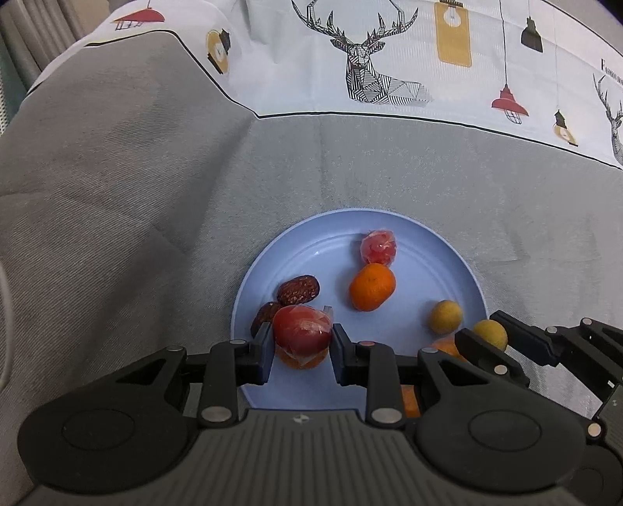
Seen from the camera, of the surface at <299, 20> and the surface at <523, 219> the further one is the surface at <299, 20>.
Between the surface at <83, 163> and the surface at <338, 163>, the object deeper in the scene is the surface at <338, 163>.
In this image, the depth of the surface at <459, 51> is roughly 32 centimeters.
